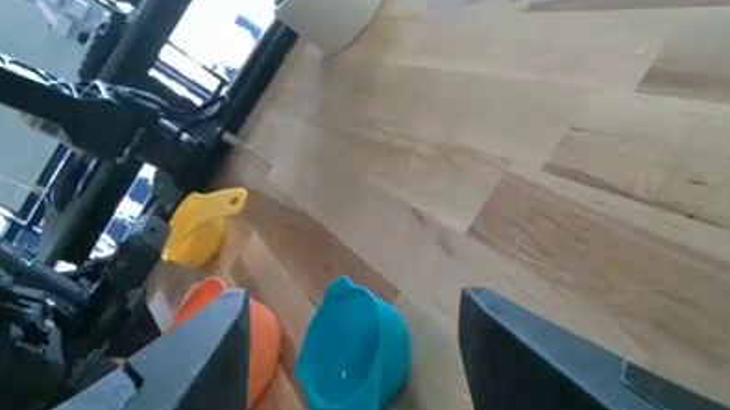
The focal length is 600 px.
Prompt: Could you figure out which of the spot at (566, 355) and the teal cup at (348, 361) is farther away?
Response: the teal cup at (348, 361)

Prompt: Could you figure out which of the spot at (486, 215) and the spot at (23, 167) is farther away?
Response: the spot at (23, 167)

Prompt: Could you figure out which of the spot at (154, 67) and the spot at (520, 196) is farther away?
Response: the spot at (154, 67)

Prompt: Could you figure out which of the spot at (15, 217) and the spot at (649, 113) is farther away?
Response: the spot at (15, 217)

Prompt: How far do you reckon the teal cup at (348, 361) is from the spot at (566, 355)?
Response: about 22.8 centimeters

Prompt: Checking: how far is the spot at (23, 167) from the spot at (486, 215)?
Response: about 359.5 centimeters

